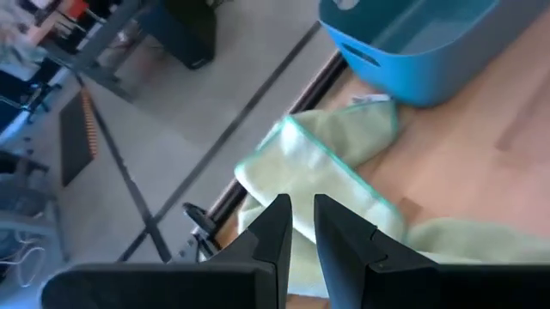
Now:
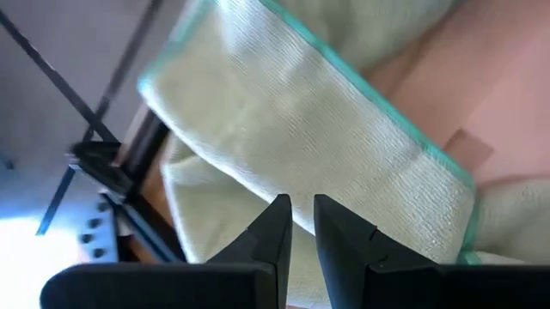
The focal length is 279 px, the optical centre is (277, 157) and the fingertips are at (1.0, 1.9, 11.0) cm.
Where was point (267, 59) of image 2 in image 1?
[303, 158]
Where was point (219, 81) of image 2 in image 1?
[278, 168]
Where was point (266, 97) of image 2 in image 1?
[302, 175]
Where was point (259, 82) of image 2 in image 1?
[299, 169]
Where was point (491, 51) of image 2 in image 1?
[416, 158]
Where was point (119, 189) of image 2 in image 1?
[206, 229]
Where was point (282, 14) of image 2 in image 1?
[312, 139]
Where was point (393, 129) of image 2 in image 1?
[363, 190]
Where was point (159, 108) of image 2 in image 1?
[245, 179]
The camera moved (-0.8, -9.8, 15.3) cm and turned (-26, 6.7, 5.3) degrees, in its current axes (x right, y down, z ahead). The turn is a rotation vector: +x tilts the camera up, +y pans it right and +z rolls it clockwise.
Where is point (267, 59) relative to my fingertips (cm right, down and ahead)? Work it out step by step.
Same point in image 1: (303, 158)
Lens distortion: small
With the camera's turn undone = (303, 158) rotated by (26, -6.7, -5.3) degrees = (264, 21)
Disparity in y = 21 - 59 = -38 px
Pixels from centre = 21 - 157 = -136 px
Depth = (focal length * move down - pixels from centre * move ahead) / disparity = (279 * (-9.8) - (-136) * 15.3) / (-38) = (-2734.2 - (-2080.8)) / (-38) = -653.4 / (-38) = 17.2 cm
Right of the camera = (x - centre x) * depth / focal length = (267 - 277) * 17.2 / 279 = -0.6 cm
Down from the camera = (y - centre y) * depth / focal length = (59 - 157) * 17.2 / 279 = -6.0 cm
From the fingertips = (right, down, depth) - fingertips = (-0.6, -6.0, 17.2) - (1.0, 1.9, 11.0) = (-1.6, -7.9, 6.2) cm
Between the fingers? no
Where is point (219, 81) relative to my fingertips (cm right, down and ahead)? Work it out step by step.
Same point in image 1: (278, 168)
Lens distortion: small
With the camera's turn undone = (278, 168) rotated by (26, -6.7, -5.3) degrees = (238, 35)
Disparity in y = 35 - 81 = -46 px
Pixels from centre = 35 - 157 = -122 px
Depth = (focal length * move down - pixels from centre * move ahead) / disparity = (279 * (-9.8) - (-122) * 15.3) / (-46) = (-2734.2 - (-1866.6)) / (-46) = -867.6 / (-46) = 18.9 cm
Right of the camera = (x - centre x) * depth / focal length = (219 - 277) * 18.9 / 279 = -3.9 cm
Down from the camera = (y - centre y) * depth / focal length = (81 - 157) * 18.9 / 279 = -5.1 cm
From the fingertips = (right, down, depth) - fingertips = (-3.9, -5.1, 18.9) - (1.0, 1.9, 11.0) = (-4.9, -7.0, 7.9) cm
Between the fingers? no
